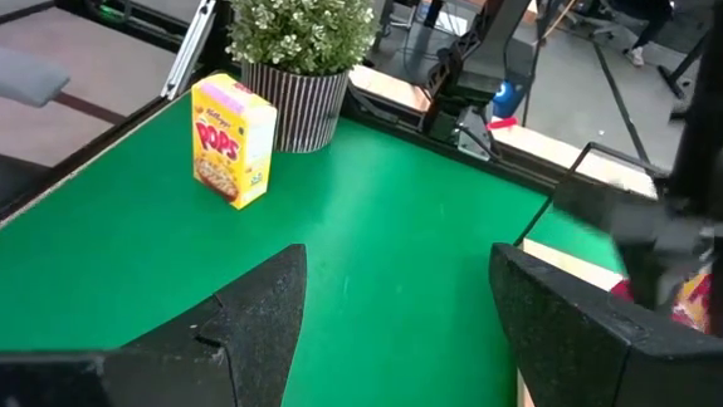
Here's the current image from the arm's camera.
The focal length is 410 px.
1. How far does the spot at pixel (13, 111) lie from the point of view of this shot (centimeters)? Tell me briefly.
Roughly 164.1 cm.
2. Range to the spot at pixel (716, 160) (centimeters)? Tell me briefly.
It's roughly 21.3 cm from the lens.
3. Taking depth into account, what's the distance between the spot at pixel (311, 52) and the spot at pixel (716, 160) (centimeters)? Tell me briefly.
36.1 cm
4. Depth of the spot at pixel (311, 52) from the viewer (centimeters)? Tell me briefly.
About 43.8 cm from the camera.
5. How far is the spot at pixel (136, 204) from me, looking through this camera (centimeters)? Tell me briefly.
That's 42.2 cm.
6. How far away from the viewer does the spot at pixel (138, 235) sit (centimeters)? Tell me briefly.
About 39.8 cm.
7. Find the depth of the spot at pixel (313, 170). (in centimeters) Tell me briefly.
About 52.8 cm.
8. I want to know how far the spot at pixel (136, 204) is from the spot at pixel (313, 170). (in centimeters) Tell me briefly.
~20.5 cm
